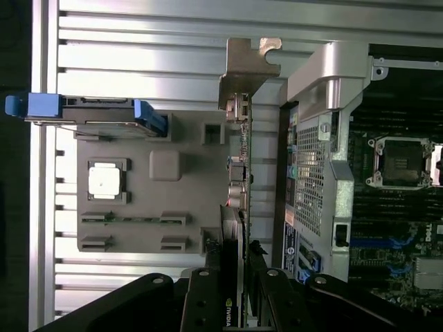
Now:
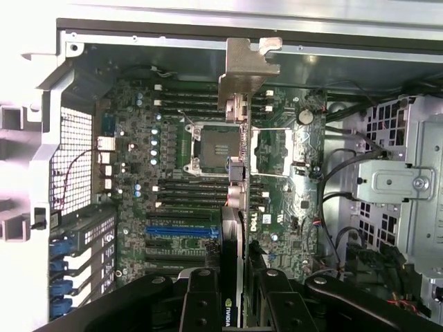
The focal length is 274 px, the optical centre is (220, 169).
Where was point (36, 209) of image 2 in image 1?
[338, 226]
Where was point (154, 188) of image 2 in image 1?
hidden
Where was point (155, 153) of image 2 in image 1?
hidden
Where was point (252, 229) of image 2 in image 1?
[426, 239]
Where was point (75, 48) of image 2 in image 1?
[379, 72]
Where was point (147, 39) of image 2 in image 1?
out of view
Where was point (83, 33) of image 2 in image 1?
[390, 58]
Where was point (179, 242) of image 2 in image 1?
[358, 253]
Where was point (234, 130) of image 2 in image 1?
[413, 144]
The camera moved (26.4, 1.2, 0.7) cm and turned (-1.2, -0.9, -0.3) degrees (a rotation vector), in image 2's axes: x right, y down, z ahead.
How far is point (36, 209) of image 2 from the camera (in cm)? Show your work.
In image 1: (338, 226)
Lens distortion: small
Corrected for the turn = (338, 226) rotated by (1.2, 0.9, 0.3) degrees = (342, 221)
Shift in x = 342 - 36 = 306 px
Pixels from centre = 342 - 220 = 122 px
Depth = (focal length * move right - pixels from centre * move ahead) / shift = (274 * 26.4 - 122 * 0.7) / 306 = (7233.6 - 85.4) / 306 = 7148.2 / 306 = 23.4 cm
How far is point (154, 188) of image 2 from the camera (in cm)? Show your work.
In image 1: hidden, so can't triangulate
Estimated depth: about 36.1 cm
